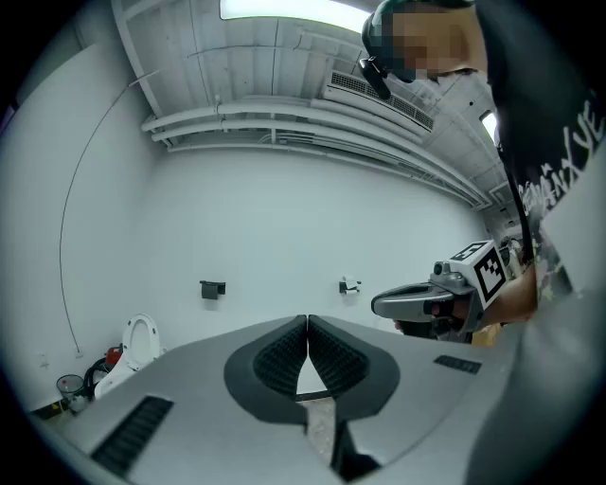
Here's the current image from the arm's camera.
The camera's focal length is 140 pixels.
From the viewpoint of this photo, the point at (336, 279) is 1.20 m away.
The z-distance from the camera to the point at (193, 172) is 1.22 m.
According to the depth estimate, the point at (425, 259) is 1.45 m from the camera.
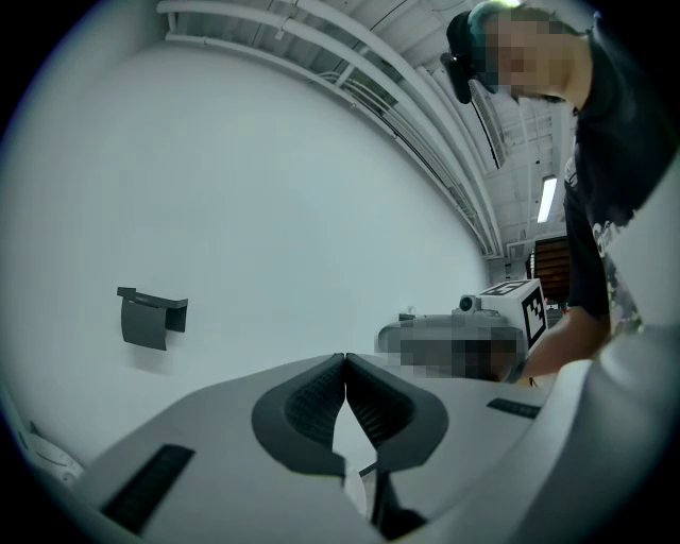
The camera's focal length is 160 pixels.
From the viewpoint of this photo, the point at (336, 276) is 0.67 m away.
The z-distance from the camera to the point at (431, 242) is 1.28 m.
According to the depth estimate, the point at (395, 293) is 0.89 m from the camera.
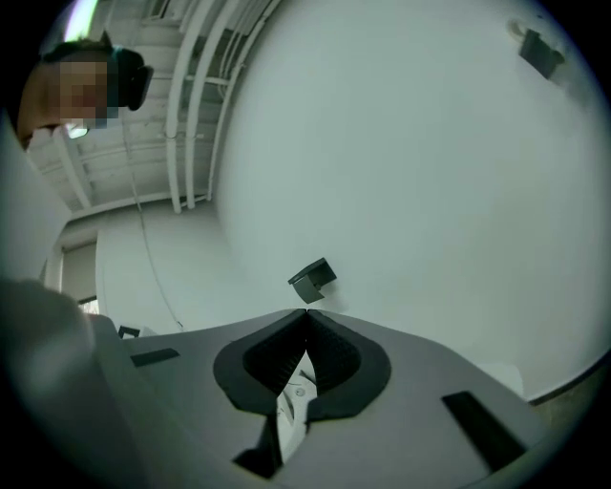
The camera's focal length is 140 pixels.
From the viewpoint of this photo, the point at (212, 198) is 1.67 m away.
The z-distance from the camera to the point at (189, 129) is 0.83 m.
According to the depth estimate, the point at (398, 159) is 0.32 m from the camera.
